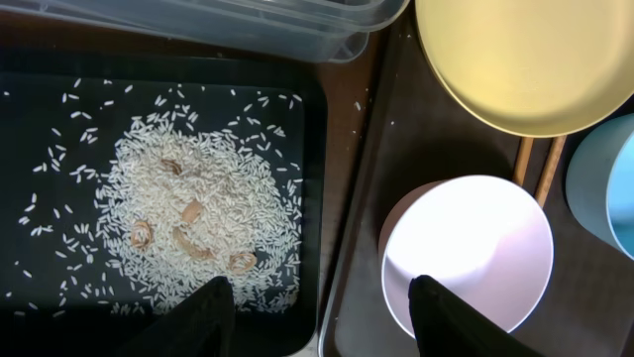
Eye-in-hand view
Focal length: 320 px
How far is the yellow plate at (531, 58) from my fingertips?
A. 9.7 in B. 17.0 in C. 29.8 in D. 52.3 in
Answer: A
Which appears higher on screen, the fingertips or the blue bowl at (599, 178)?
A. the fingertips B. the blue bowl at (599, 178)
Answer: B
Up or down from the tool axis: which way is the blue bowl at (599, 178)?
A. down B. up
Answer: A
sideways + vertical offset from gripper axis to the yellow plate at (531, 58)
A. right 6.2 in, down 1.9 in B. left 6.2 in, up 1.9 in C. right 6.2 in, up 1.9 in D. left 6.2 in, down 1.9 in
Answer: C
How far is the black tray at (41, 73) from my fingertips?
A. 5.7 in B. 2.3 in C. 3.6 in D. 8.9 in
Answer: D
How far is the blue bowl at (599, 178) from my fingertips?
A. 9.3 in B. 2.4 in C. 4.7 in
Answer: A
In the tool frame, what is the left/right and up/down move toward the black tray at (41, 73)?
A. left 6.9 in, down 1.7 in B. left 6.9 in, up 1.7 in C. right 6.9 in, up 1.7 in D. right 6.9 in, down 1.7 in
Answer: B
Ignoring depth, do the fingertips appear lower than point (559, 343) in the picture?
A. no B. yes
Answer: A
